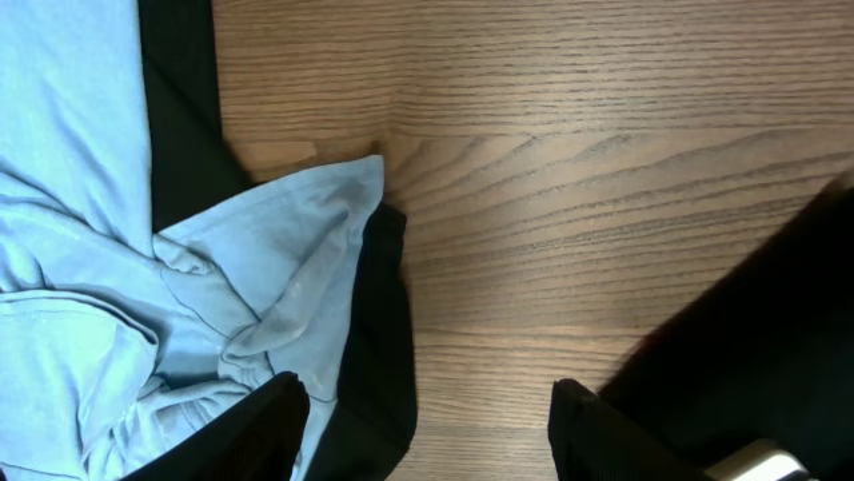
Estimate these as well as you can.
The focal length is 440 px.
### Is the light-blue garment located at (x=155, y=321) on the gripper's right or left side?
Pretty sure it's left.

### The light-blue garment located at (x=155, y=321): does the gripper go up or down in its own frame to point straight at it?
It's down.

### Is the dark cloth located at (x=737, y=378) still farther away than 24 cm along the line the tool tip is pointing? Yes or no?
No

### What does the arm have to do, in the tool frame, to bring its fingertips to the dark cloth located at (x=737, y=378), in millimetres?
Move the gripper 178 mm to the right, 107 mm down and 117 mm forward.

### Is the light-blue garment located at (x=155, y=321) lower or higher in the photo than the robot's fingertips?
In the photo, the light-blue garment located at (x=155, y=321) appears higher than the robot's fingertips.

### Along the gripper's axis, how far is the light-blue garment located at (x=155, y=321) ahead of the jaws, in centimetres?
I'd say 15.8 cm.

